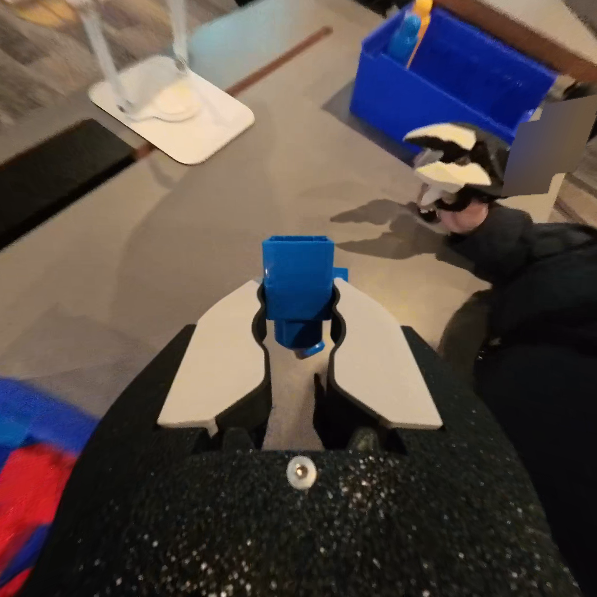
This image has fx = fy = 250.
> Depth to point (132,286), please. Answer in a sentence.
From the look of it, point (132,286) is 30.8 cm from the camera.
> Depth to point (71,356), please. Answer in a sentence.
From the look of it, point (71,356) is 27.2 cm from the camera.
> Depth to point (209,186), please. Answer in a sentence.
From the look of it, point (209,186) is 37.6 cm from the camera.
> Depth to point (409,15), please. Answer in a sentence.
From the look of it, point (409,15) is 36.2 cm from the camera.
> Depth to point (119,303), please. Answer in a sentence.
From the look of it, point (119,303) is 29.9 cm from the camera.
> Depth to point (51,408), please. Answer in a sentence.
From the look of it, point (51,408) is 22.7 cm from the camera.
